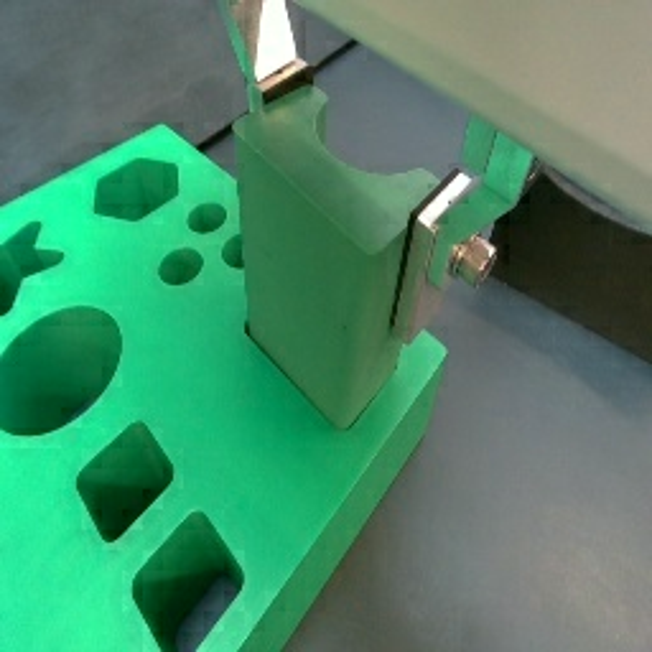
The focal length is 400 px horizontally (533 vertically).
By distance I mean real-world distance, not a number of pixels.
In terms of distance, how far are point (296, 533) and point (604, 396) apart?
194mm

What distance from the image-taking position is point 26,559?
0.382 ft

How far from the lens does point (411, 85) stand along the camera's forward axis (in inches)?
16.82

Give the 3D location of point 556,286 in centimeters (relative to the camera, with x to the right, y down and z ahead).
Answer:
(14.8, -2.0, 24.6)

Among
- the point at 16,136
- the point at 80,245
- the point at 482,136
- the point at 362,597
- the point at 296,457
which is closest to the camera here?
the point at 482,136

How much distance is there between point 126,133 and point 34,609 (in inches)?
11.00

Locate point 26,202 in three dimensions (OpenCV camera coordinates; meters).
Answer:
(-0.157, -0.051, 0.213)

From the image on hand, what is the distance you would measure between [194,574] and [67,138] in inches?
10.33

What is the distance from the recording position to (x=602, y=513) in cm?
18.7

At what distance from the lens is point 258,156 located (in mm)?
117

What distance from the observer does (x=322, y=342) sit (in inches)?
5.06

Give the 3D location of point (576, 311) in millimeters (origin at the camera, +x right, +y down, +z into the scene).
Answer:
(160, -8, 245)

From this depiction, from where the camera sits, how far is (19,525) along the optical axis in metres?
0.121

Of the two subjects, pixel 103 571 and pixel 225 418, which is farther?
pixel 225 418

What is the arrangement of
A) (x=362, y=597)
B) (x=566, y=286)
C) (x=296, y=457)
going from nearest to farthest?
(x=296, y=457), (x=362, y=597), (x=566, y=286)

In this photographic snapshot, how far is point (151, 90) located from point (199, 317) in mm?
232

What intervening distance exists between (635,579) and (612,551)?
10 millimetres

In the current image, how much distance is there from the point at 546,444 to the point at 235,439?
0.533 ft

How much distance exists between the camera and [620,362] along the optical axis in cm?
23.4

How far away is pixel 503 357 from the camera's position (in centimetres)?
23.5

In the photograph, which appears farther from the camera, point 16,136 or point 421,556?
point 16,136

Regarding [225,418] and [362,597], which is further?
[362,597]

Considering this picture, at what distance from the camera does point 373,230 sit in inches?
4.06
